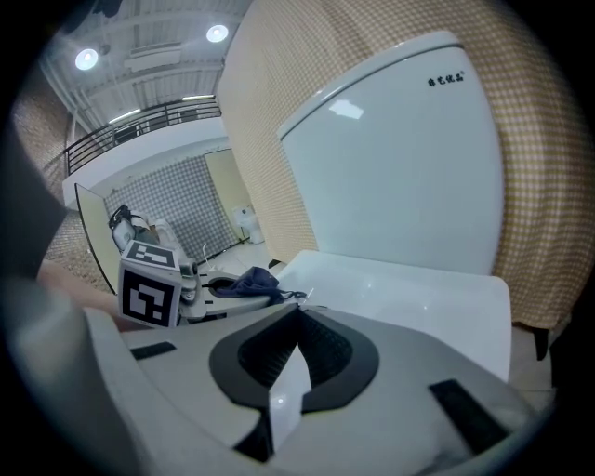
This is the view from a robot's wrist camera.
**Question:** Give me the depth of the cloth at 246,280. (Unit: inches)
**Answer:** 7.9 in

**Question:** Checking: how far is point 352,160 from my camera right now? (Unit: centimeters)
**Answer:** 18.3 cm

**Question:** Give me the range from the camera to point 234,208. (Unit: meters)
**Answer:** 2.023 m

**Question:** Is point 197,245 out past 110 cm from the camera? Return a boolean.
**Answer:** true

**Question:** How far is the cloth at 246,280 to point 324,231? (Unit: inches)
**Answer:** 7.4 in

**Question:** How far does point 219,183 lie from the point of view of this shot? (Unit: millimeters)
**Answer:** 1946 mm

